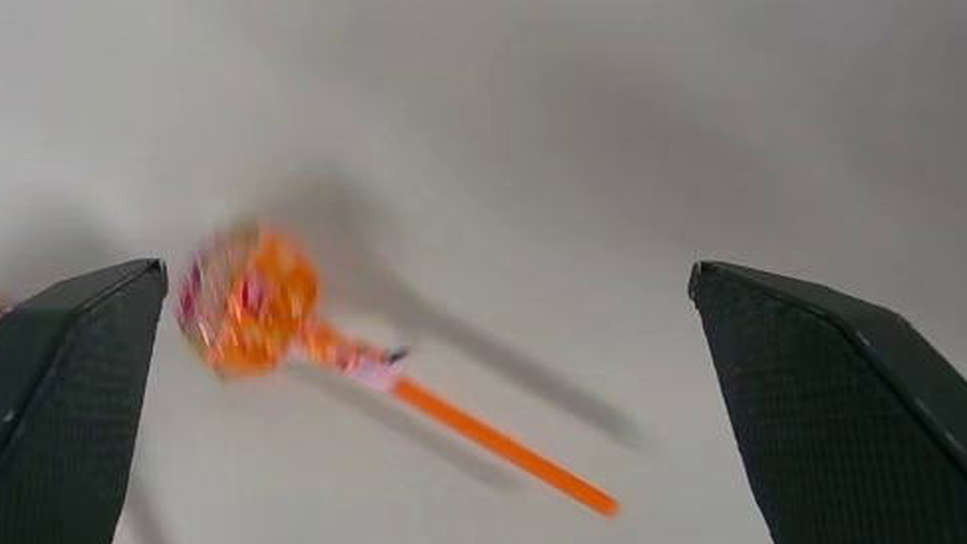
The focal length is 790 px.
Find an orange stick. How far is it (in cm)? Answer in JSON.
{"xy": [419, 398], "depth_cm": 16.3}
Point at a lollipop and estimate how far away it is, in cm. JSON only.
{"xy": [249, 288], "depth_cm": 15.9}
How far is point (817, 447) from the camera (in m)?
0.075
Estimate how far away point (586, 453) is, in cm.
15.8
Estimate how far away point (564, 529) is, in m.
0.155
